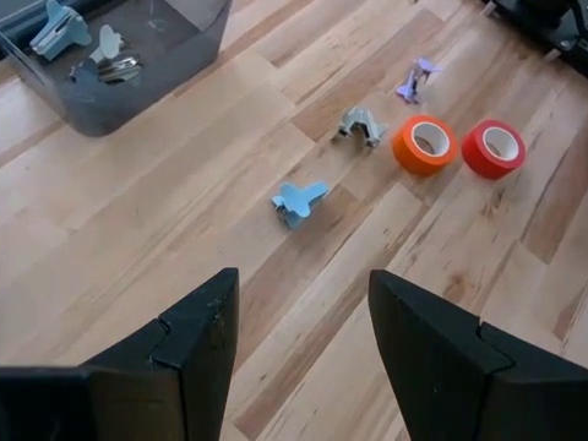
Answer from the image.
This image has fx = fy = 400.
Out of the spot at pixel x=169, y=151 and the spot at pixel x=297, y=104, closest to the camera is the spot at pixel x=169, y=151.
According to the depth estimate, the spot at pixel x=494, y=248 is 42.7 centimeters from the camera.
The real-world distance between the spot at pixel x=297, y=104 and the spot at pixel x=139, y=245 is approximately 22.4 centimeters.
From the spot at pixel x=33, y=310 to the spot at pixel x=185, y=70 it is 25.9 centimeters.
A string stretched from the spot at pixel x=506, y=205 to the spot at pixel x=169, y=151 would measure 36.7 centimeters.
